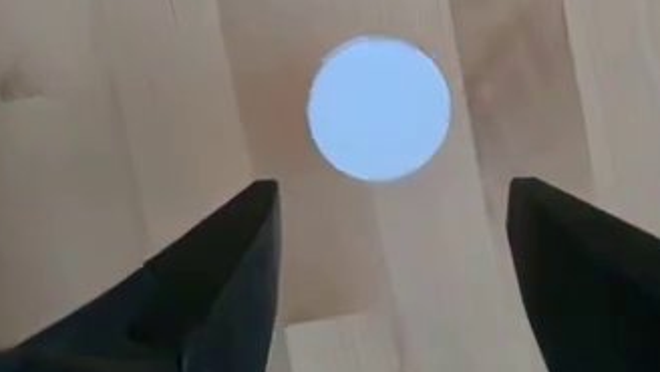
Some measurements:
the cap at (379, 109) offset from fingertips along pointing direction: 3.6 in
